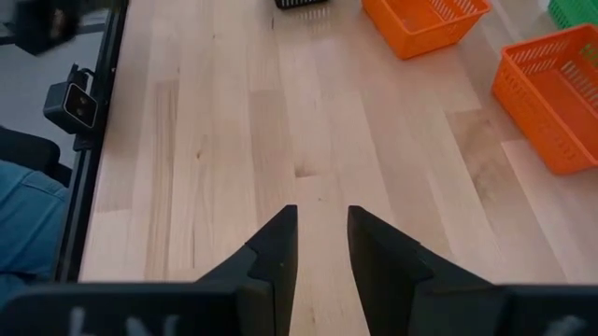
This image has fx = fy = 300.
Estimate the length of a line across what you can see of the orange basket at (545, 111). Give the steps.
Actual span ~ 14.3 cm
Edge pixels: (545, 36), (545, 161)
Span in pixels = 161 - 36 = 125 px
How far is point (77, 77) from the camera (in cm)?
37.7
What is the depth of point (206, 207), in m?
0.333
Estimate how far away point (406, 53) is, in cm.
39.0
